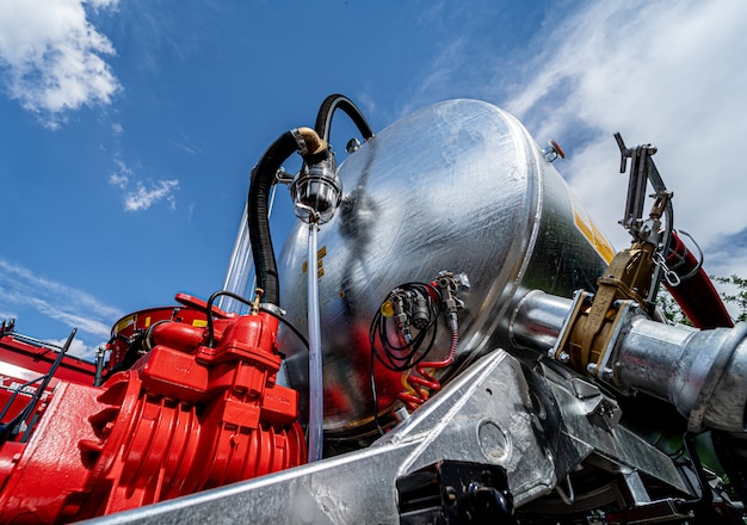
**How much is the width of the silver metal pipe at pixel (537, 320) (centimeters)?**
18.9 centimeters

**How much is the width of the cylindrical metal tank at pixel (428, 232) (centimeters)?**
138.6 centimeters

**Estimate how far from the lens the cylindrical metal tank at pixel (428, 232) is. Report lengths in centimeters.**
194.6 centimeters

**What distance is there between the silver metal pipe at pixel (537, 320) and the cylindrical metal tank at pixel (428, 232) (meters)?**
0.548 meters

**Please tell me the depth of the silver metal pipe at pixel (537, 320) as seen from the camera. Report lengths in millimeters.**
1699 millimeters

